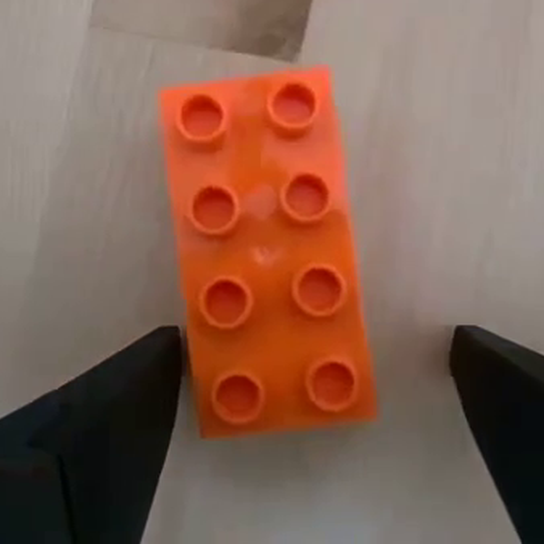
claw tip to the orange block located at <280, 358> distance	1.7 cm
